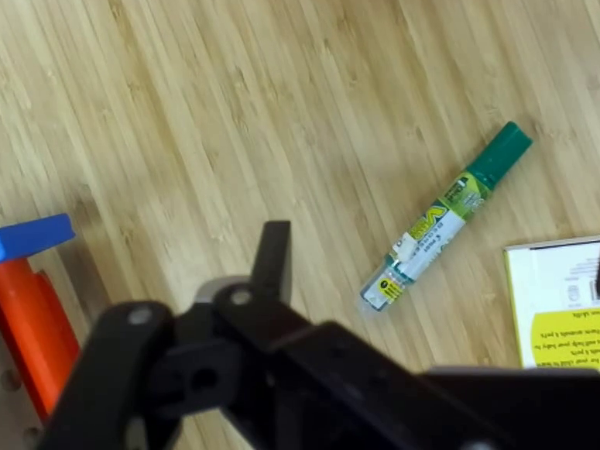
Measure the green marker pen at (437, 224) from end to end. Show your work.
Real span ≈ 12.7 cm
Edges: (367, 305), (522, 130)
Span in pixels = sqrt((522 - 367)^2 + (305 - 130)^2) = 234 px
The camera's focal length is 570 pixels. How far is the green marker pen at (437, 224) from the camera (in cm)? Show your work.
Depth = focal length * real span / span in pixels = 570 * 12.7 / 234 = 30.9 cm
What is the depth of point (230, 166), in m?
0.342
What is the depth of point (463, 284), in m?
0.328
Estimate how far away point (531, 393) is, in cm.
9.2
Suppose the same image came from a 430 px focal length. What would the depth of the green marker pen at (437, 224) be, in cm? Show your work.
Depth = focal length * real span / span in pixels = 430 * 12.7 / 234 = 23.3 cm
